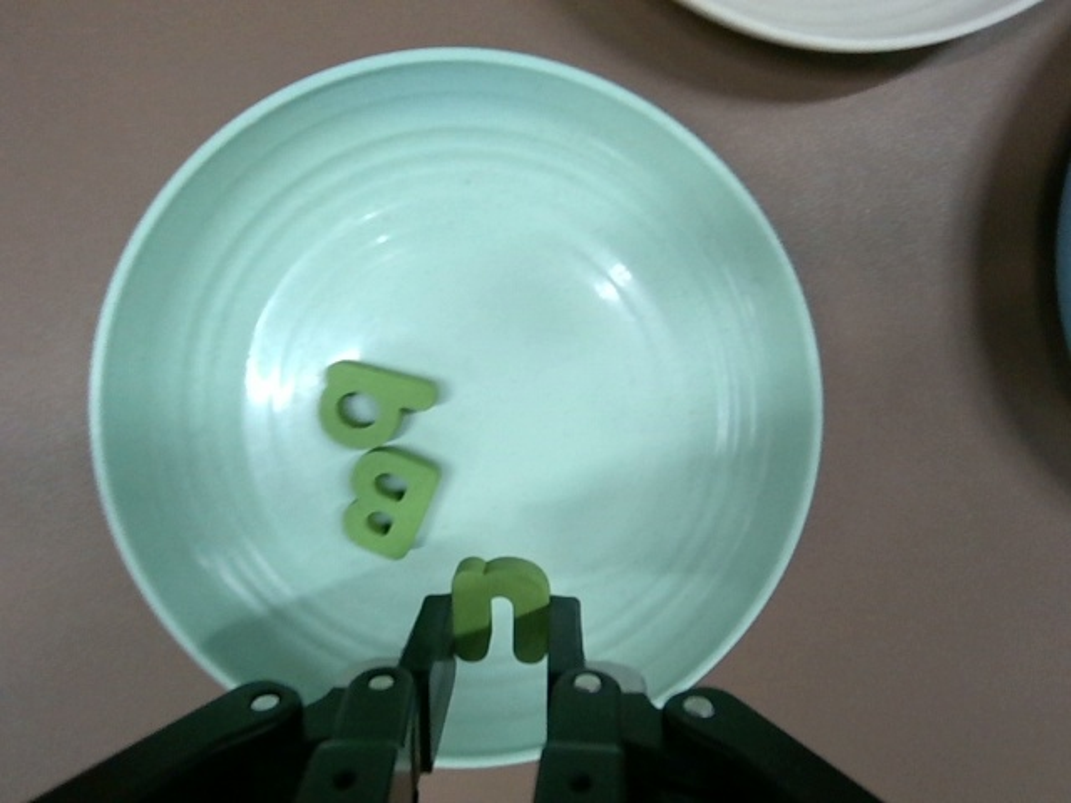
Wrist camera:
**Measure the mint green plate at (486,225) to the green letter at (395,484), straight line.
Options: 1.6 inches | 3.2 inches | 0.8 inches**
3.2 inches

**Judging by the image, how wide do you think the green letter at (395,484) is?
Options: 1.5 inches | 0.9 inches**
0.9 inches

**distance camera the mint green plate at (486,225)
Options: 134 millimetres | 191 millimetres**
191 millimetres

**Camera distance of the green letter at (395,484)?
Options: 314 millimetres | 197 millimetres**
197 millimetres

